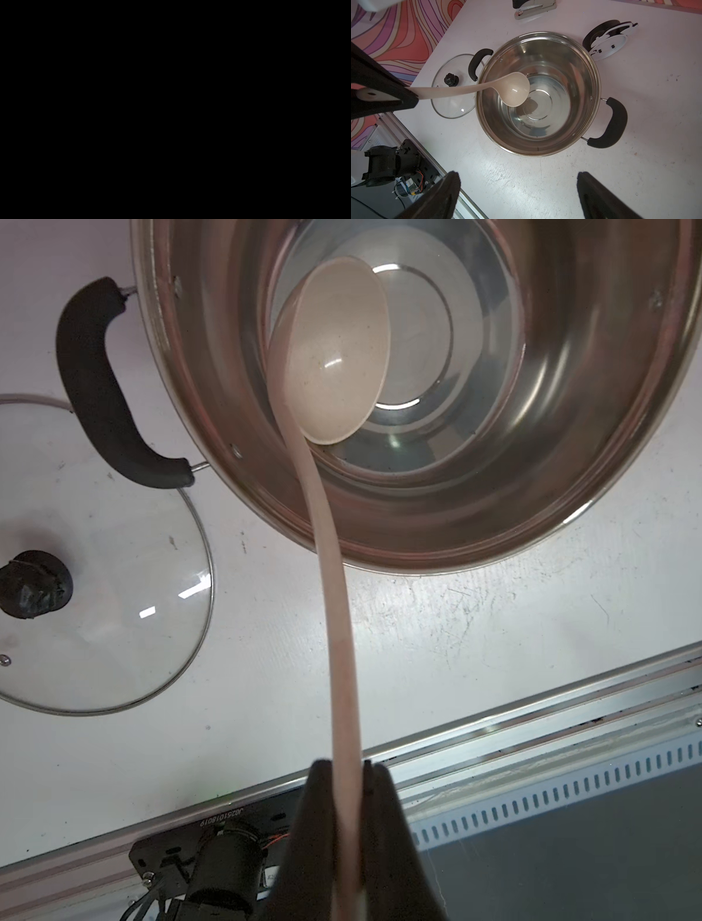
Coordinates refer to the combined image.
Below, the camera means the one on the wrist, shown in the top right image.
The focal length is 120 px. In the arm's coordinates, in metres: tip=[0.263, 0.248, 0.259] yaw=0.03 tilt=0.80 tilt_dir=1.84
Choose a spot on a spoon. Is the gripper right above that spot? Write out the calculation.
Spoon: at (515, 89)
Where the gripper would land: (543, 159)
Gap right in the picture: about -0.056 m
Gap up in the picture: about 0.161 m
Picture right, in the arm's axes = (cos(yaw), sin(yaw)) = (cos(0.03), sin(0.03)) = (1.000, 0.030)
Picture up, in the arm's axes = (-sin(yaw), cos(yaw)) = (-0.030, 1.000)
Move = gap right * picture right + gap up * picture up = -0.056 * (1.000, 0.030) + 0.161 * (-0.030, 1.000) = (-0.061, 0.159) m
Goal = tip + move = (0.263, 0.248) + (-0.061, 0.159) = (0.202, 0.407) m
Distance to move = sqrt((-0.061)^2 + 0.159^2) = 0.170 m
Lined up (within 0.02 m)? 0.170 >= 0.02, so no
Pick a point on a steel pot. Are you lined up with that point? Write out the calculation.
Steel pot: at (577, 65)
Where the gripper would land: (543, 159)
Gap right in the picture: about 0.090 m
Gap up in the picture: about 0.192 m
Picture right, in the arm's axes = (cos(yaw), sin(yaw)) = (cos(0.03), sin(0.03)) = (1.000, 0.030)
Picture up, in the arm's axes = (-sin(yaw), cos(yaw)) = (-0.030, 1.000)
Move = gap right * picture right + gap up * picture up = 0.090 * (1.000, 0.030) + 0.192 * (-0.030, 1.000) = (0.084, 0.195) m
Goal = tip + move = (0.263, 0.248) + (0.084, 0.195) = (0.347, 0.443) m
Distance to move = sqrt(0.084^2 + 0.195^2) = 0.212 m
Lined up (within 0.02 m)? 0.212 >= 0.02, so no
